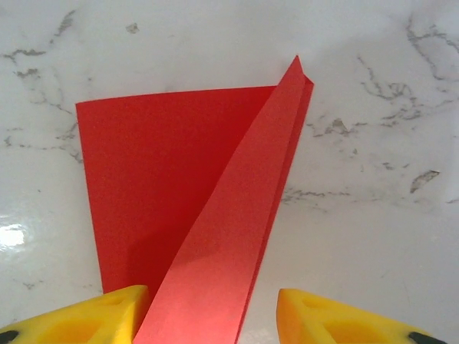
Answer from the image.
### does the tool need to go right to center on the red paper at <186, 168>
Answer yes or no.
no

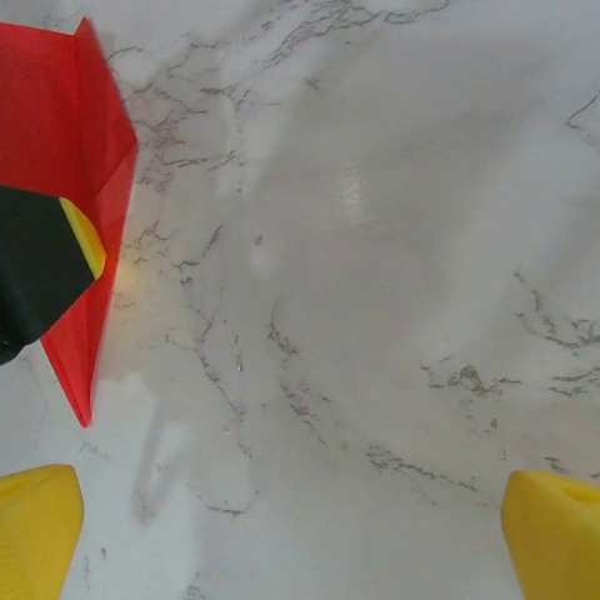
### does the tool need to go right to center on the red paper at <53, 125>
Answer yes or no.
no

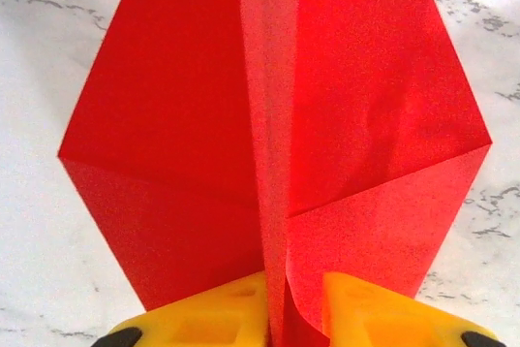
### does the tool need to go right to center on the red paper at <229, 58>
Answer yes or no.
no

